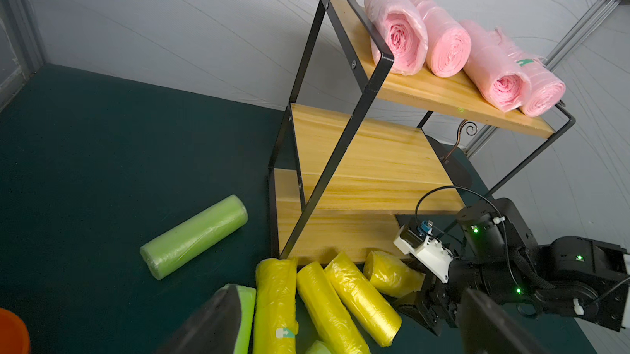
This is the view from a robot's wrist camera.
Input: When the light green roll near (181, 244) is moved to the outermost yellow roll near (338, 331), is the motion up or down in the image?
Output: down
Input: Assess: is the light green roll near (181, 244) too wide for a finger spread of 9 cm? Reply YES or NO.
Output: NO
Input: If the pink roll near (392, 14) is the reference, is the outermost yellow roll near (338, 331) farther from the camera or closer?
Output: farther
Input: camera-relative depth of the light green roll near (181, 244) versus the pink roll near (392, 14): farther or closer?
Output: farther
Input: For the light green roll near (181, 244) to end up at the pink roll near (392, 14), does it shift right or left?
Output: right
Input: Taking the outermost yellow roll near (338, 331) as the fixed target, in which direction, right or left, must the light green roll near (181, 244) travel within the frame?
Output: right
